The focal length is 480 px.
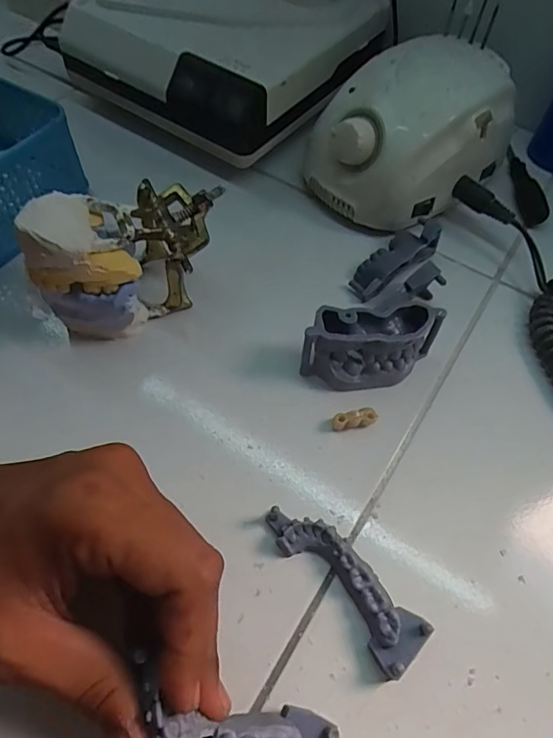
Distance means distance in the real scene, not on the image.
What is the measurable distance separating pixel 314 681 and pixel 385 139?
30.9 centimetres

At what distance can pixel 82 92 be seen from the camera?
40.3 cm

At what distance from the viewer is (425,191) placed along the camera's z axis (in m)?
0.333

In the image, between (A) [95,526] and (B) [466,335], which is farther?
(B) [466,335]

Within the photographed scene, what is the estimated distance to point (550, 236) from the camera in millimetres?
361

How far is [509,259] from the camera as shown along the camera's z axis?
0.348 meters

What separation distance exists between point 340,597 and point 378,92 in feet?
1.014

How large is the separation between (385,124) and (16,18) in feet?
1.288

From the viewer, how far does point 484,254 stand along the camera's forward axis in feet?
1.145

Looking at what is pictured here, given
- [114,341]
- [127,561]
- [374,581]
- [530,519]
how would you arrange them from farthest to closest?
[114,341], [530,519], [374,581], [127,561]

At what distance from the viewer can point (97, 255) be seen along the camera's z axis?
25.0 centimetres

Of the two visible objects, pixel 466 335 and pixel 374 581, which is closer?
pixel 374 581

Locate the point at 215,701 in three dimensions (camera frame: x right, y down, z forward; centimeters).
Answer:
(-2.3, 12.5, 18.2)

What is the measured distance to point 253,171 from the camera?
37.7 centimetres

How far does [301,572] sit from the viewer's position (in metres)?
0.237

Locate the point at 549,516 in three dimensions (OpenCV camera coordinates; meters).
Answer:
(0.144, 0.078, 0.253)

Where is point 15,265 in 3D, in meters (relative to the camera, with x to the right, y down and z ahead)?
(-0.176, -0.070, 0.325)

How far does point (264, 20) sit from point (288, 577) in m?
0.391

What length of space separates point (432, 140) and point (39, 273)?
255 millimetres

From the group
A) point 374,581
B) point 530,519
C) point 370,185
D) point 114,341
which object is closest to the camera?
point 374,581

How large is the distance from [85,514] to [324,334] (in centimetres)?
15.0

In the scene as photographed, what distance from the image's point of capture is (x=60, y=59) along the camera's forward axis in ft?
1.305

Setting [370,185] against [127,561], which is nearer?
[127,561]
